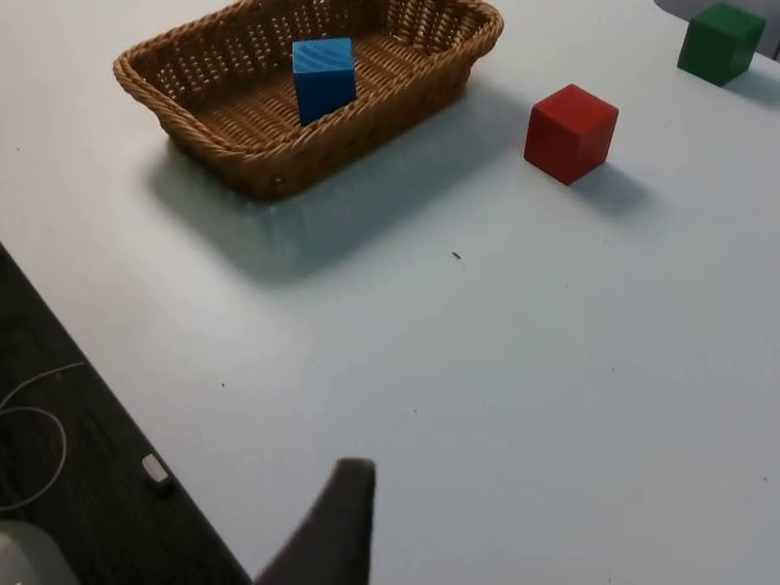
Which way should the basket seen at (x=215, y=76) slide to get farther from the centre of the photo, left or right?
Left.
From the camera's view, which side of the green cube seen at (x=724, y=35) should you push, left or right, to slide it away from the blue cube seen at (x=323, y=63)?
Left.
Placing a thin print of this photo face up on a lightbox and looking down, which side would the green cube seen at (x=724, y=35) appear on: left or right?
Right.
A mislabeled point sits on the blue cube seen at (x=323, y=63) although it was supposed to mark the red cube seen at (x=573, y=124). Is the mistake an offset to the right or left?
Left.
